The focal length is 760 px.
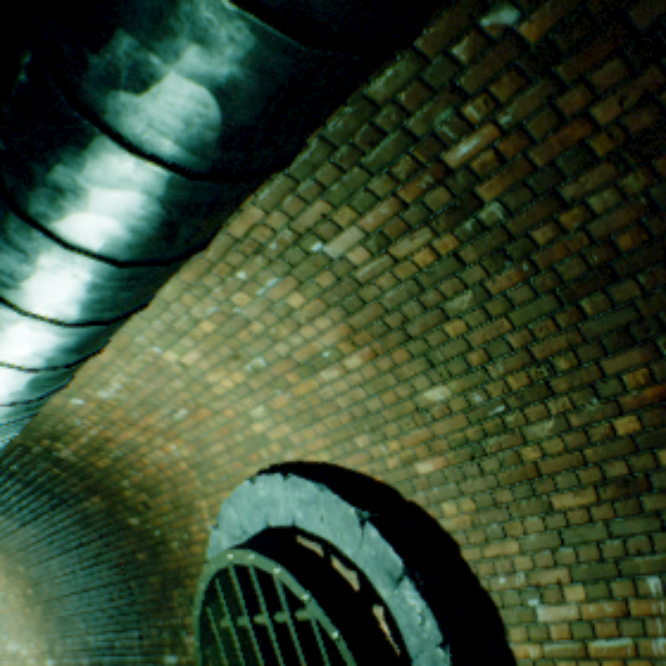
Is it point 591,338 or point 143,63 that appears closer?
point 143,63

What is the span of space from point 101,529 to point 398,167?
272 inches

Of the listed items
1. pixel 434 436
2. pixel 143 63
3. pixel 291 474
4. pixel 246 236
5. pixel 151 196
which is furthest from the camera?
pixel 291 474

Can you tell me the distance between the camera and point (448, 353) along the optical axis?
385cm

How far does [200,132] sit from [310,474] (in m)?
3.75

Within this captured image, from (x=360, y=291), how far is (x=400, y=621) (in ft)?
6.37

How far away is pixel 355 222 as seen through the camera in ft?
11.8

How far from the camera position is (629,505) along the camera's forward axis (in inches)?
128

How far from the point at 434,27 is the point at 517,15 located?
290 mm

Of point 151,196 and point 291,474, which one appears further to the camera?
point 291,474

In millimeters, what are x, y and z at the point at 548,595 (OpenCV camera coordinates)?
(1109, 1364, 3705)

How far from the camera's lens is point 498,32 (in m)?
2.55

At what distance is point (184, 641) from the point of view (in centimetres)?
782

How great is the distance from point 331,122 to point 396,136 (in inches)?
10.1

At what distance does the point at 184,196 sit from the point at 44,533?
9503 mm

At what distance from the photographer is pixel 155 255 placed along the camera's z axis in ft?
7.17

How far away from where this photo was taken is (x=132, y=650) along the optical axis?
29.9 feet

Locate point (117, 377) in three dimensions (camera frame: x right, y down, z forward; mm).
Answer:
(-1467, 345, 5906)

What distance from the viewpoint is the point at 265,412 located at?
17.4 feet

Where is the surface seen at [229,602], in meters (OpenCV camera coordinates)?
(-0.72, 1.98, 5.67)

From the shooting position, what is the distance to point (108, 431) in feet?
22.6

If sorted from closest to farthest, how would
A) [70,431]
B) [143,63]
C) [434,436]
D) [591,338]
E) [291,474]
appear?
1. [143,63]
2. [591,338]
3. [434,436]
4. [291,474]
5. [70,431]
